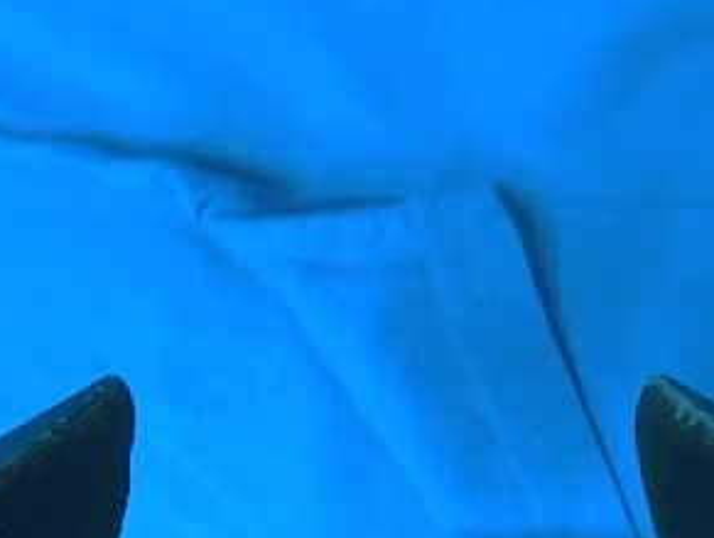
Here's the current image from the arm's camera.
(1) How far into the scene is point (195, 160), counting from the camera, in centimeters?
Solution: 23.9 centimeters.
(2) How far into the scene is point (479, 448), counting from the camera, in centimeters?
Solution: 22.4 centimeters.
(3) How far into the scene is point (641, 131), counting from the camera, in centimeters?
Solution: 20.7 centimeters.
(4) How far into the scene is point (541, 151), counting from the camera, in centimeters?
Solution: 21.4 centimeters.
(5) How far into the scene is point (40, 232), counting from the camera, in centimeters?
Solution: 25.4 centimeters.
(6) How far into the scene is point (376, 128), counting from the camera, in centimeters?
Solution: 22.5 centimeters.
